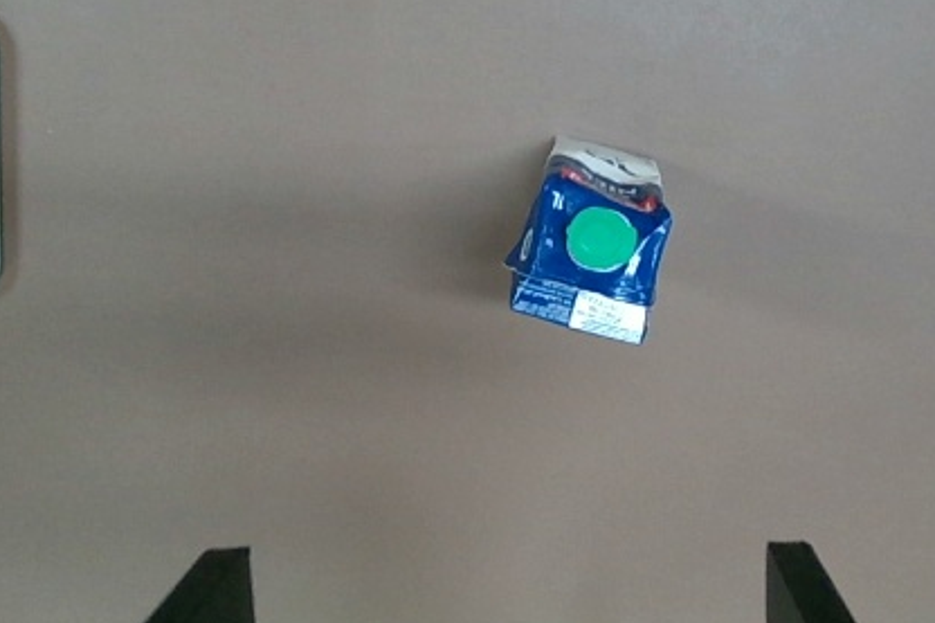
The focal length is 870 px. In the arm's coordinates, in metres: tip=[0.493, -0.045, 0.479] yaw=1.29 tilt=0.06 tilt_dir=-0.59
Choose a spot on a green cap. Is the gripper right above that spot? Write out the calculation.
Green cap: pixel (598, 232)
Where the gripper would land: (550, 263)
Error right in the picture ≈ 0.025 m
Error up in the picture ≈ 0.015 m
Picture right, in the arm's axes = (cos(yaw), sin(yaw)) = (cos(1.29), sin(1.29)) = (0.277, 0.961)
Picture up, in the arm's axes = (-sin(yaw), cos(yaw)) = (-0.961, 0.277)
Move = error right × picture right + error up × picture up = 0.025 × (0.277, 0.961) + 0.015 × (-0.961, 0.277) = (-0.007, 0.028) m
Goal = tip + move = (0.493, -0.045) + (-0.007, 0.028) = (0.486, -0.017) m
Distance to move = √((-0.007)² + 0.028²) = 0.029 m
Lined up (within 0.02 m)? 0.029 ≥ 0.02, so no
